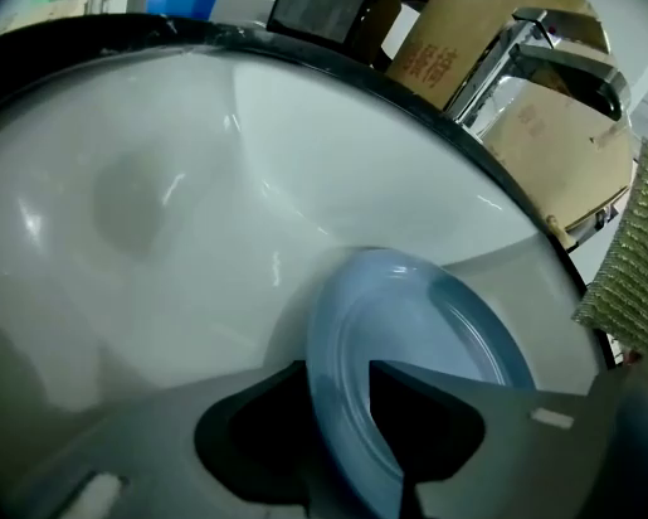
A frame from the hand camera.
(1) Any idea how far the surface at <487, 168> is from the surface at <433, 140>? (in m) Roughly is fine.
Solution: 0.06 m.
(2) Looking at this photo, is the surface at <458, 241> or the surface at <374, 97> farther from where the picture was taken?
Solution: The surface at <458, 241>.
(3) Checking: how far is the surface at <451, 121> from my camera right now? (in m) Roughly is fine.
Solution: 0.11 m.
(4) Depth of the surface at <486, 170> from the viewer? (in m) Roughly is fine.
Solution: 0.14 m.
(5) How far does the camera sit from the surface at <433, 140>? (in m) Roughly is fine.
Solution: 0.13 m.
